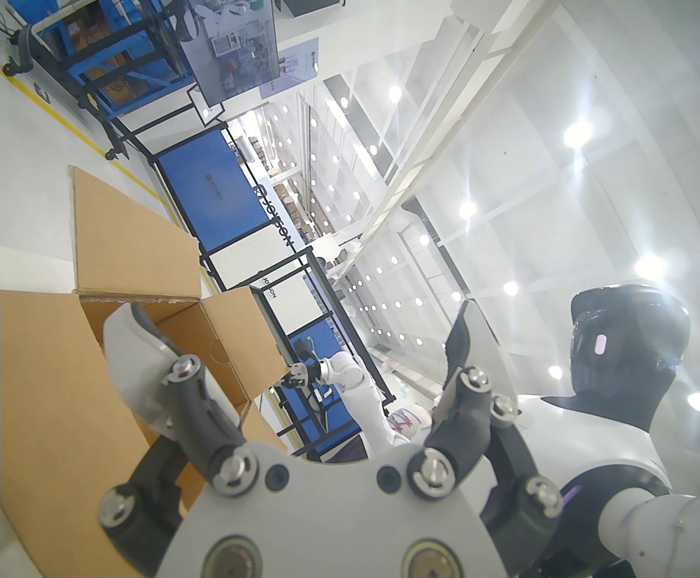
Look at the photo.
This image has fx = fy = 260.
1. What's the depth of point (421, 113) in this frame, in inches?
about 168.2 in
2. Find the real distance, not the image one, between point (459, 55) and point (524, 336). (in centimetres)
about 487.9 cm
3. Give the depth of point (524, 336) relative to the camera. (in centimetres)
about 476.3 cm
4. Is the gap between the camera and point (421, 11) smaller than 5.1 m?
yes
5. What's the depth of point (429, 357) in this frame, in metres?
about 6.528 m
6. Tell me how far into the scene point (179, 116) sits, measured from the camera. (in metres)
about 2.874 m
